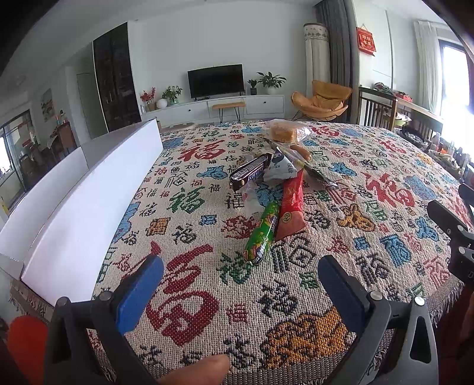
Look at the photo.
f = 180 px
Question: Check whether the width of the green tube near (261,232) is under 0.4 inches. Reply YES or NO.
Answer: NO.

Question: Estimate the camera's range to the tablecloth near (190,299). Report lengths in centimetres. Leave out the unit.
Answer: 16.1

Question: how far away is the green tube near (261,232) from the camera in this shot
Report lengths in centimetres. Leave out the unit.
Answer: 19.9

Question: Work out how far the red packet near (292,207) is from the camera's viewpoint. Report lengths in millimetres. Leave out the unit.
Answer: 217

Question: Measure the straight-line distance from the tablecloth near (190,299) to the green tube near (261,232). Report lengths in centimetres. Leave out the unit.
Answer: 10.6

